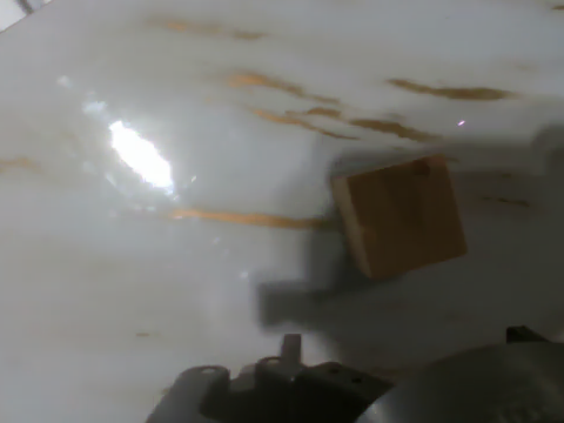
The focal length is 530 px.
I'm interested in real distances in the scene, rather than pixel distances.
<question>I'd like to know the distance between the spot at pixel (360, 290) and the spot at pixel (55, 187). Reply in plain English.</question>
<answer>A straight line from the spot at pixel (360, 290) to the spot at pixel (55, 187) would be 17.0cm long.</answer>
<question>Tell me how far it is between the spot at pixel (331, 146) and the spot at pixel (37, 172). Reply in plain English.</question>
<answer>The spot at pixel (331, 146) and the spot at pixel (37, 172) are 15.2cm apart.</answer>
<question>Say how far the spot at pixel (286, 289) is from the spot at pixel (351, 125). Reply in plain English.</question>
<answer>The actual distance between the spot at pixel (286, 289) and the spot at pixel (351, 125) is close to 9.7cm.</answer>
